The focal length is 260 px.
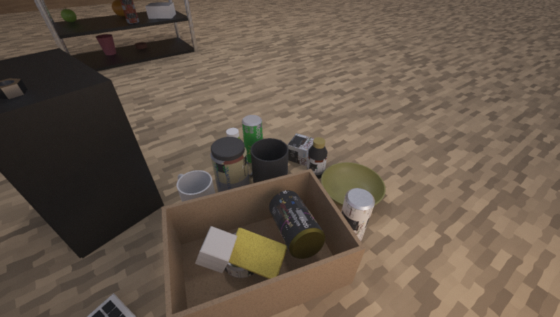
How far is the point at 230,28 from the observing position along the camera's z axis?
1851 millimetres

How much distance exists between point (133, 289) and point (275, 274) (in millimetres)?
269

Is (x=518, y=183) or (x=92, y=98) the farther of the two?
(x=518, y=183)

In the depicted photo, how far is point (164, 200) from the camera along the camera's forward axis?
64.8 cm

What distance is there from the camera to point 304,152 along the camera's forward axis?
2.365ft

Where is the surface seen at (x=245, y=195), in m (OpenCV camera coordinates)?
(-0.070, 0.075, 0.530)

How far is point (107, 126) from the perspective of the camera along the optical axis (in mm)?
460

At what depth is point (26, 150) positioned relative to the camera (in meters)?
0.39

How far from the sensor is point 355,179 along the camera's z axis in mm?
697

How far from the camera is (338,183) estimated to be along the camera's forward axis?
689 millimetres

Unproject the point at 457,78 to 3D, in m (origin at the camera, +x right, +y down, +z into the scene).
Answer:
(0.821, -0.372, 1.223)

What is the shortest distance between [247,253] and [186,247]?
0.17 metres

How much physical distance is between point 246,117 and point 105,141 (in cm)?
32.5

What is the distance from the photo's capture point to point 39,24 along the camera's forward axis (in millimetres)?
1900

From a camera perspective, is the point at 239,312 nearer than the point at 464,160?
Yes

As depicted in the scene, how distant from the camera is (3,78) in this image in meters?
0.44

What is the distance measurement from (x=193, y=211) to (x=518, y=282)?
630 millimetres

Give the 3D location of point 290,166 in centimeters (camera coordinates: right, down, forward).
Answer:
(2.9, 2.3, 74.6)

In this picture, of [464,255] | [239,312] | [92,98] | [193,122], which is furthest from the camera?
[193,122]

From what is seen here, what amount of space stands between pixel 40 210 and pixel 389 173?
756mm

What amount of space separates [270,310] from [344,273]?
0.451ft

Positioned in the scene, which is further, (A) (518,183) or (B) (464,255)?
(A) (518,183)

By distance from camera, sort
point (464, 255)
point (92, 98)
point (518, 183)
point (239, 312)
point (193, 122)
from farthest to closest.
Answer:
point (193, 122) > point (518, 183) > point (464, 255) > point (92, 98) > point (239, 312)
